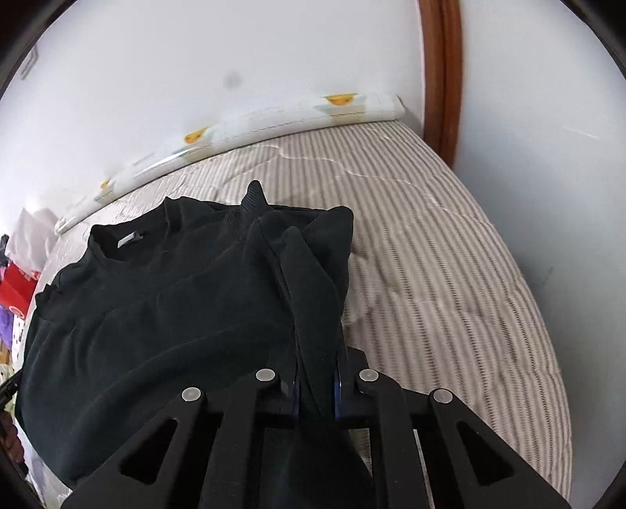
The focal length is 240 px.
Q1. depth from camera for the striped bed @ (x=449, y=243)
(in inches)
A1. 6.7 inches

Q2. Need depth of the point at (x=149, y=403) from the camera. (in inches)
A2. 4.5 inches

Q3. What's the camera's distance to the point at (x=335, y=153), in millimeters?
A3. 274 millimeters

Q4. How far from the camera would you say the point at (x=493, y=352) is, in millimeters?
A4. 114 millimeters

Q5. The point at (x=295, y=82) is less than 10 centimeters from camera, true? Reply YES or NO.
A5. NO

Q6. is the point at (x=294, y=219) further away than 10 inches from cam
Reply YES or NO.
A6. NO

